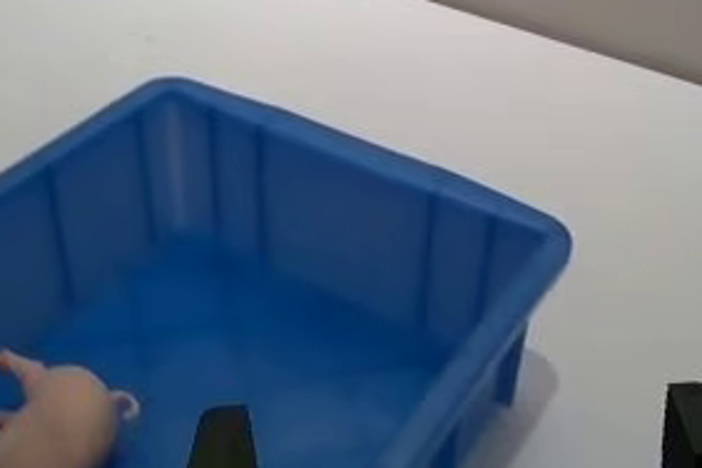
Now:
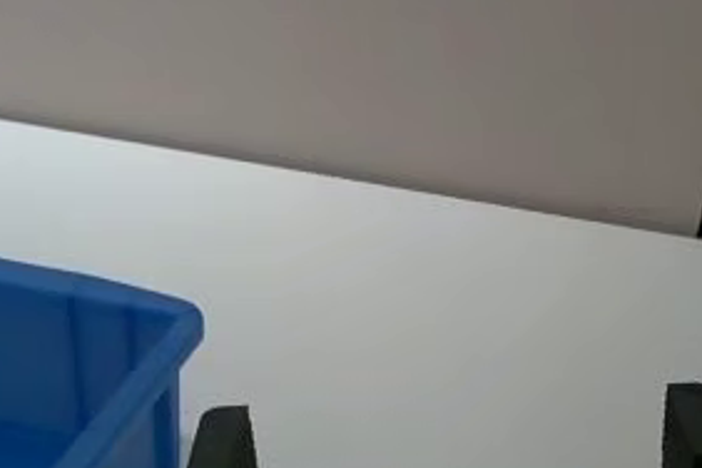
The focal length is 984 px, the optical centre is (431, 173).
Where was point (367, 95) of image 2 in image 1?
out of view
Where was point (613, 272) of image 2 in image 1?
out of view
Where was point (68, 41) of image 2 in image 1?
out of view
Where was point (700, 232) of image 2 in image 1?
out of view
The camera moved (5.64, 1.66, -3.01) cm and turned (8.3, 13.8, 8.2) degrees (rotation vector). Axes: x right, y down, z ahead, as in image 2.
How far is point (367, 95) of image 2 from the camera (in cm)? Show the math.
Match in image 1: out of view, so can't triangulate
Depth ≈ 59.5 cm
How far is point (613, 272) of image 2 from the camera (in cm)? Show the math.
Match in image 1: out of view, so can't triangulate
Depth ≈ 52.7 cm
